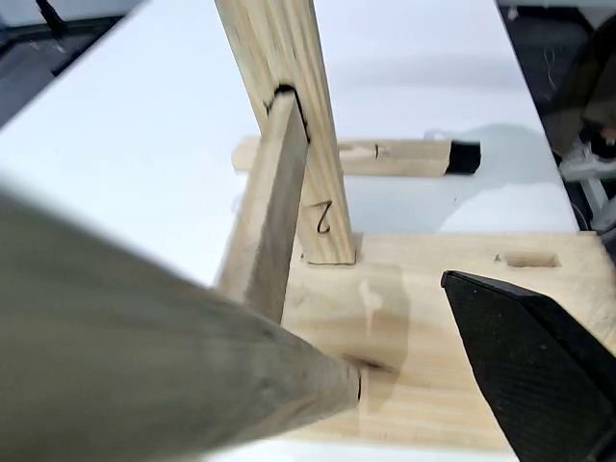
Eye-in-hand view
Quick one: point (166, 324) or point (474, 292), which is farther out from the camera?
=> That would be point (474, 292).
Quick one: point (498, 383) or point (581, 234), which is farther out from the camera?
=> That would be point (581, 234).
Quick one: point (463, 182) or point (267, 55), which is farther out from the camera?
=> That would be point (463, 182).
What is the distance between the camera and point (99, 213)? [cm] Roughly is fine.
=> The depth is 30 cm.
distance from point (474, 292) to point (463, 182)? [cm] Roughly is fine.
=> Straight line: 23 cm.
